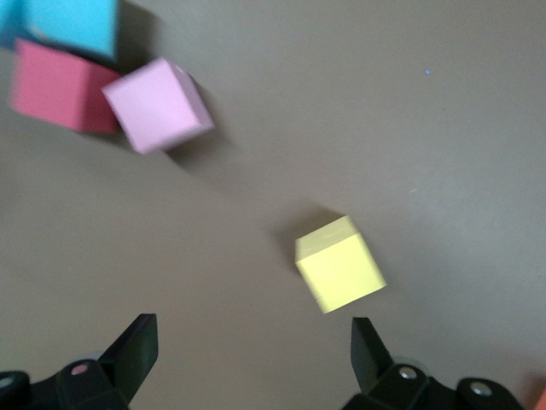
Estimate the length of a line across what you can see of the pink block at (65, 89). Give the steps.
Physical span ≈ 6.0 cm
Opposite edges: (55, 123), (76, 57)
Span in the image = √((76 − 55)² + (123 − 57)²) = 69 px
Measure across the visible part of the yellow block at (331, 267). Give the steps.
Physical span ≈ 6.4 cm
Opposite edges: (305, 281), (368, 249)
Span in the image = √((368 − 305)² + (281 − 249)²) = 71 px
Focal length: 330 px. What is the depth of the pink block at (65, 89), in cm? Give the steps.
Distance from the camera = focal length × physical span ÷ span in the image = 330 × 6.0 ÷ 69 = 28.7 cm
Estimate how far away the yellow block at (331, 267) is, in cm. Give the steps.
Distance from the camera = focal length × physical span ÷ span in the image = 330 × 6.4 ÷ 71 = 29.7 cm
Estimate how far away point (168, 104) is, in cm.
28.1
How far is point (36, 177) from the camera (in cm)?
36.3
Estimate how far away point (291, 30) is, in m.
0.318
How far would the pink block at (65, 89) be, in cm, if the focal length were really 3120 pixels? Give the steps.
Distance from the camera = focal length × physical span ÷ span in the image = 3120 × 6.0 ÷ 69 = 271.3 cm
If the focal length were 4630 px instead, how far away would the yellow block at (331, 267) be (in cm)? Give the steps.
Distance from the camera = focal length × physical span ÷ span in the image = 4630 × 6.4 ÷ 71 = 417.4 cm
